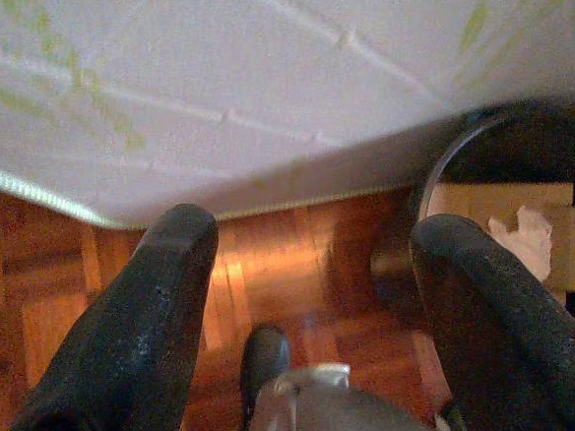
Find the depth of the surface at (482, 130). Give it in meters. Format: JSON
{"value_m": 0.394}
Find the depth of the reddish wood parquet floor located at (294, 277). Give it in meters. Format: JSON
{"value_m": 0.631}
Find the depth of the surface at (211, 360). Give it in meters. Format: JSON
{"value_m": 0.598}
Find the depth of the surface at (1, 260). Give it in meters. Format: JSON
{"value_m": 0.603}
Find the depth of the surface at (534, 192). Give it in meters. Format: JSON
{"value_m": 0.492}
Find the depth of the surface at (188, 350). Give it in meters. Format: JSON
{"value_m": 0.078}
